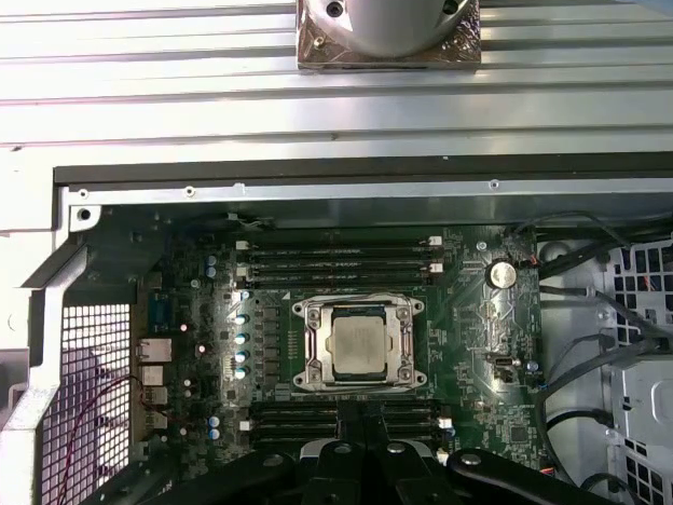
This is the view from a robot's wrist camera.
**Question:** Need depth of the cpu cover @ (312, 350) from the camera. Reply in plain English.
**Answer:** The cpu cover @ (312, 350) sits about 32.9 centimetres away.

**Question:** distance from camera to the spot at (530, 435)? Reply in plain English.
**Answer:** Estimated at 32.6 centimetres.

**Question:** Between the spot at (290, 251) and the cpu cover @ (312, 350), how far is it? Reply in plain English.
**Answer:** The distance is about 7.8 centimetres.

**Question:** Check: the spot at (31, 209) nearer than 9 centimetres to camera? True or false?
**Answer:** False.

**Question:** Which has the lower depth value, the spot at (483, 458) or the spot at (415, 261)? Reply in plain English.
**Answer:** Closer: the spot at (483, 458)

